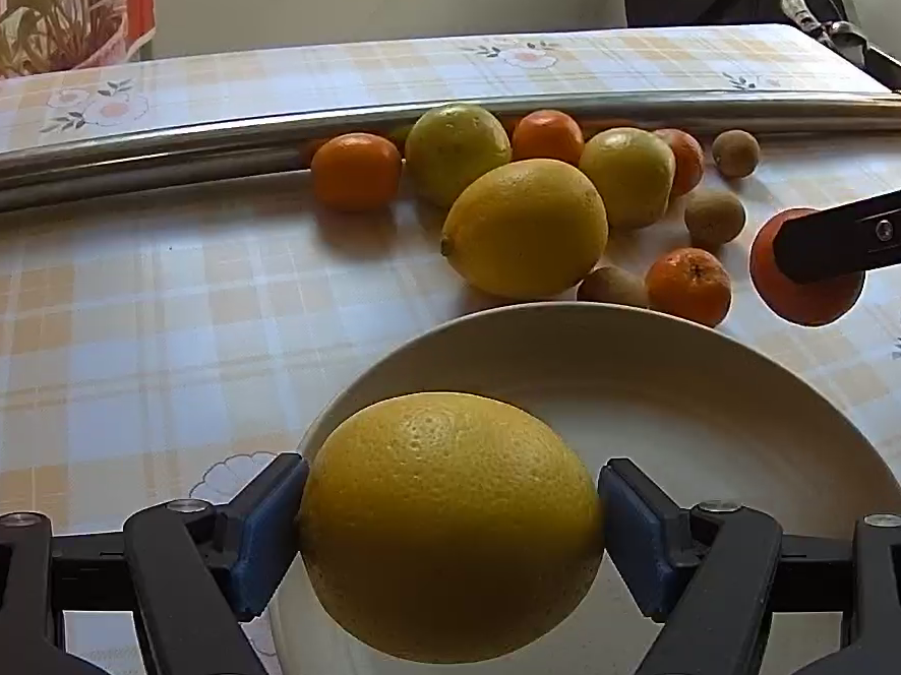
Prompt: Which side should I shove the white plate near x=718, y=418 from, left or right, so it slides out of the frame across the closer side edge?
1: left 2: right
Response: 1

Prompt: If this image were split down the middle into two tiles, which tile would hold the part of the white plate near x=718, y=418, right or left?
1: right 2: left
Response: 1

